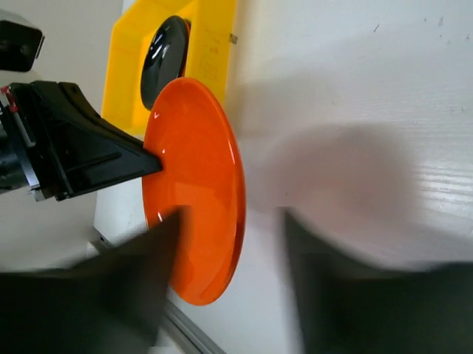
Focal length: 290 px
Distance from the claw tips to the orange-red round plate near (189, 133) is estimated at 4 inches.
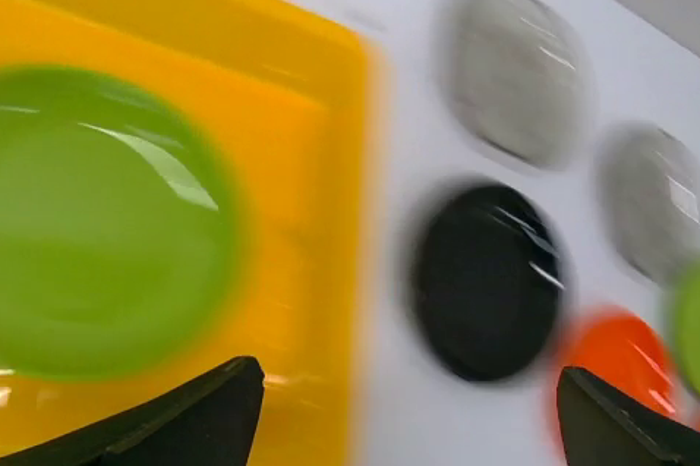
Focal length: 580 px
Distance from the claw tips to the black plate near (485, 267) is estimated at 11 inches.
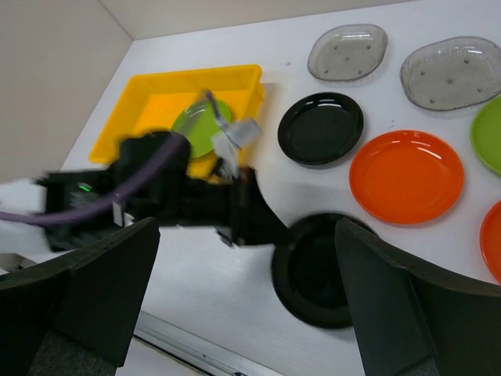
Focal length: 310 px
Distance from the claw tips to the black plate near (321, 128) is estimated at 17 inches.
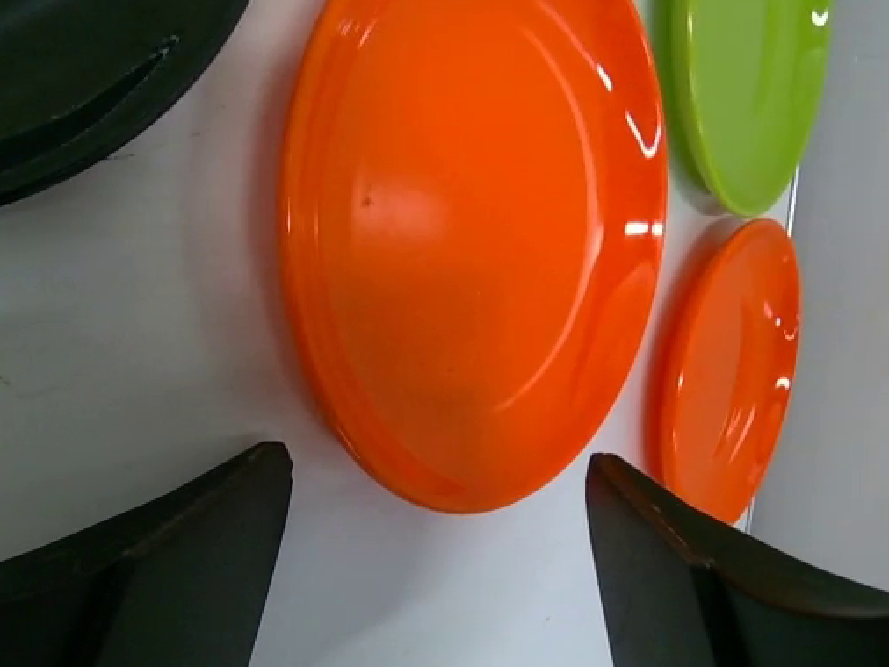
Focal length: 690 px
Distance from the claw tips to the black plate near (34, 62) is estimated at 4 inches.
